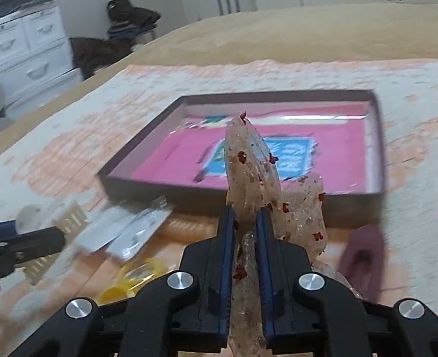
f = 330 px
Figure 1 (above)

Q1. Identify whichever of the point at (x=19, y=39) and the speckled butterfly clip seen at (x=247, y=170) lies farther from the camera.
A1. The point at (x=19, y=39).

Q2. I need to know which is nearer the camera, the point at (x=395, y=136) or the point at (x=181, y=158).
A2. The point at (x=395, y=136).

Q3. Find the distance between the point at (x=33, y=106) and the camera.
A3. 142.9cm.

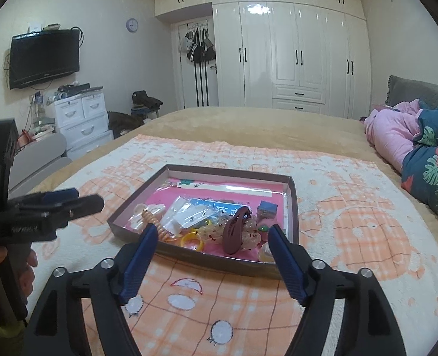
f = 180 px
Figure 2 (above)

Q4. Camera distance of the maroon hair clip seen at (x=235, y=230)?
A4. 25.6cm.

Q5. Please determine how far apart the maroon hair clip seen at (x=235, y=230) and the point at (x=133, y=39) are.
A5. 281.7cm.

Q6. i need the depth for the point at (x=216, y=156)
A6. 55.5cm.

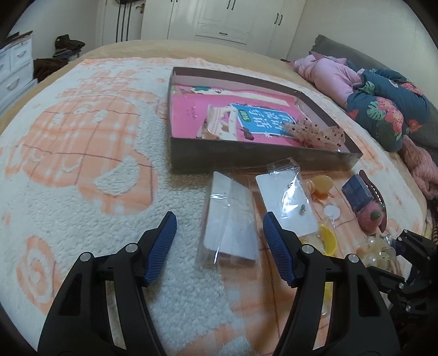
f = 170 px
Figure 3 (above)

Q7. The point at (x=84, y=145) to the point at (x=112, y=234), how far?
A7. 11.0cm.

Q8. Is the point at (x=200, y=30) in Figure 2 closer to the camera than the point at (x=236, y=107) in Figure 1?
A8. No.

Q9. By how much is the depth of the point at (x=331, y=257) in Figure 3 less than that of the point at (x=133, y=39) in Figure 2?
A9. 173.7cm.

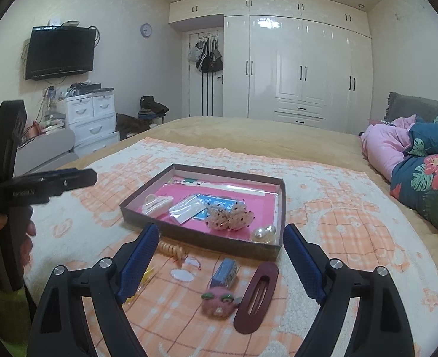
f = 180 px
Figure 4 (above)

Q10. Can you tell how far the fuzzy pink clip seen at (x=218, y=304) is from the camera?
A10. 16.7cm.

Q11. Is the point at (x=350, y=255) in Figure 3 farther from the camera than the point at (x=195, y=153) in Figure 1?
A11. No.

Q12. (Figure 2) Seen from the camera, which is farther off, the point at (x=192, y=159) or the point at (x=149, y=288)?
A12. The point at (x=192, y=159).

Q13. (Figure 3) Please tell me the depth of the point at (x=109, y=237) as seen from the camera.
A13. 9.1cm.

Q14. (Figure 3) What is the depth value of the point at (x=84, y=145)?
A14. 13.7cm.

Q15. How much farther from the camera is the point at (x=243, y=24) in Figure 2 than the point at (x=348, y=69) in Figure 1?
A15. 132.7cm.

